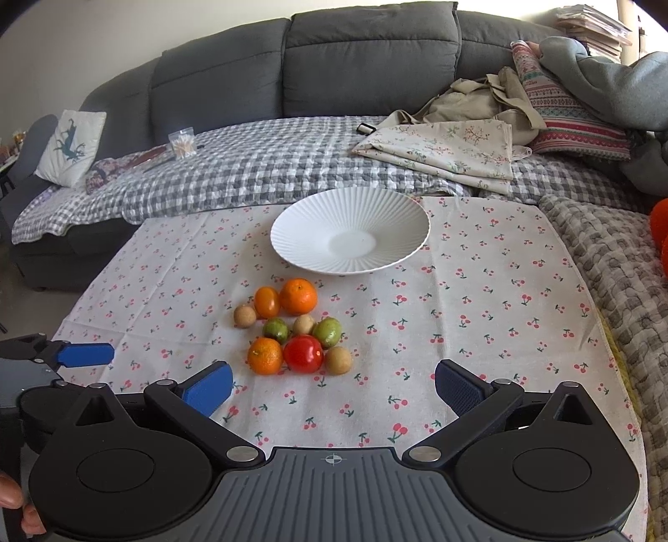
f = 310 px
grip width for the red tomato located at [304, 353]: 4.0 cm
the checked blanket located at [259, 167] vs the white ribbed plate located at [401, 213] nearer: the white ribbed plate
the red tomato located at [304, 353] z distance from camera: 28.5 cm
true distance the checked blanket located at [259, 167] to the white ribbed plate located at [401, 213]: 30.8 cm
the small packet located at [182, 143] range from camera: 69.4 cm
